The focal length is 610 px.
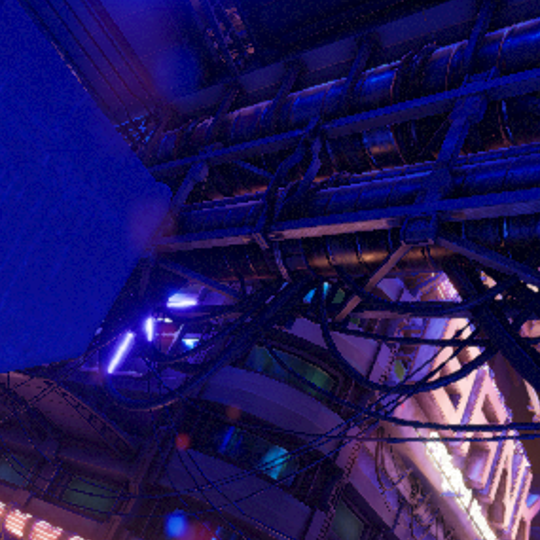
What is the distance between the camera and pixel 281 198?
10108 mm

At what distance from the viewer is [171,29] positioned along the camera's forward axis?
14001 millimetres

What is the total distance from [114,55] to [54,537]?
43.5 ft

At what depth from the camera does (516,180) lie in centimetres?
816

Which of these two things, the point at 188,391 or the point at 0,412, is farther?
the point at 0,412

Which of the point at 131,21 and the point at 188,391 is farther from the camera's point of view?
the point at 131,21

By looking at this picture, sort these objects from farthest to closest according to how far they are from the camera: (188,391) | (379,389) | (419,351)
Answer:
(419,351) → (188,391) → (379,389)

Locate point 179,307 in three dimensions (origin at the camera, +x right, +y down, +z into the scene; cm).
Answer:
(-195, 84, 1279)

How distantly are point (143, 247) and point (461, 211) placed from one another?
400 centimetres

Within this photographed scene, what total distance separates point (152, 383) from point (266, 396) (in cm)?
435

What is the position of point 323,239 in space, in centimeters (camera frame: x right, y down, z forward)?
(74, -37, 965)

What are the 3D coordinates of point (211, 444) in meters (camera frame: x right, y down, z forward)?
(-1.81, 5.41, 18.12)

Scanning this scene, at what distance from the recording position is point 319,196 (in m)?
9.99

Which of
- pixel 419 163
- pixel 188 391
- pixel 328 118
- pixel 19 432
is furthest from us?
pixel 19 432

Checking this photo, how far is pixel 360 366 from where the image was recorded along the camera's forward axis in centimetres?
1977

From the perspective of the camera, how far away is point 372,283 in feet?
30.2

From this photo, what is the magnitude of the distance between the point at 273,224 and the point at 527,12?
502 centimetres

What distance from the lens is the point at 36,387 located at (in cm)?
1696

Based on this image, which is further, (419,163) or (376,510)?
(376,510)

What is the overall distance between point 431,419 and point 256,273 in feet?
41.4

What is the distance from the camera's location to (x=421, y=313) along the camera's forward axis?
8359 mm

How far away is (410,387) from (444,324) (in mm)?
13234

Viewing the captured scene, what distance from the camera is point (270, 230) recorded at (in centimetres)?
953
